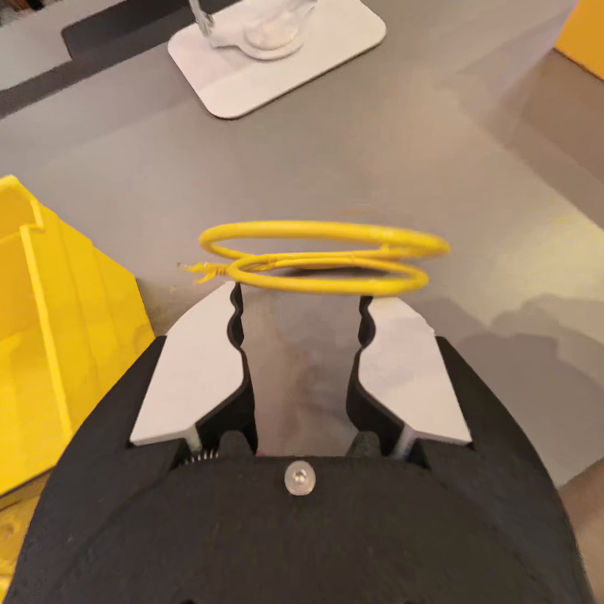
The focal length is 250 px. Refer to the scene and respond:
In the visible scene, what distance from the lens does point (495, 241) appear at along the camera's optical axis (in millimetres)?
213

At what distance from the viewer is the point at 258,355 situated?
0.202 m

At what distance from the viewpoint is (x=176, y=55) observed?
304mm

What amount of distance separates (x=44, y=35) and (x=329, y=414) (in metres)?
0.597

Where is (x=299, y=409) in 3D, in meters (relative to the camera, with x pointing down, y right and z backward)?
(0.080, -0.002, -0.189)

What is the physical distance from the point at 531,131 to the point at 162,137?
1.213 ft

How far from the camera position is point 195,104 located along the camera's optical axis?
28.5cm

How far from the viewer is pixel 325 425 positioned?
184mm

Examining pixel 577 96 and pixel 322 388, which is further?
pixel 577 96

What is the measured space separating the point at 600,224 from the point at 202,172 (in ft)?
1.173

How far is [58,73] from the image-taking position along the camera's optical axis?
318 millimetres

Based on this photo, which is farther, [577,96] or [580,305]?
[577,96]

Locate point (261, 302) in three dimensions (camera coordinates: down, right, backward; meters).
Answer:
(0.001, -0.034, -0.214)

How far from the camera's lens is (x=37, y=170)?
276mm

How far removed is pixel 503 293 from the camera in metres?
0.200

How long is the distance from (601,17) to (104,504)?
457 mm

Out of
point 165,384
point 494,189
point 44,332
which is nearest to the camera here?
point 165,384
